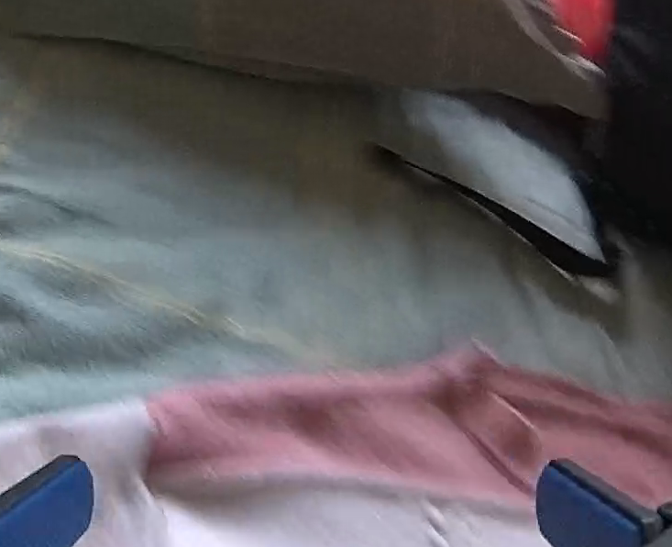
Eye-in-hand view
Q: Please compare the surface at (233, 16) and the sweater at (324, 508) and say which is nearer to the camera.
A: the sweater at (324, 508)
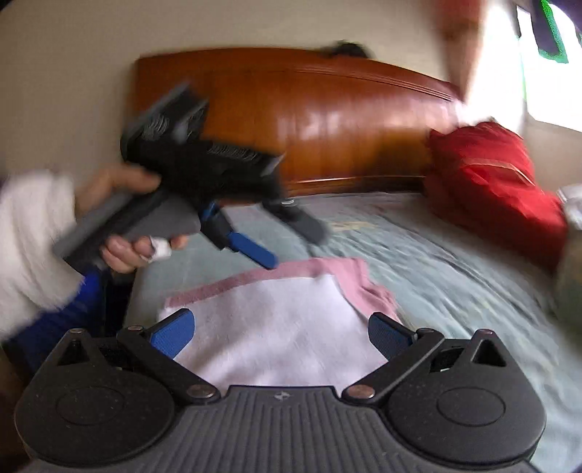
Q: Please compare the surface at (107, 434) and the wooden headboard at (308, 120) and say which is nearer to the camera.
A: the surface at (107, 434)
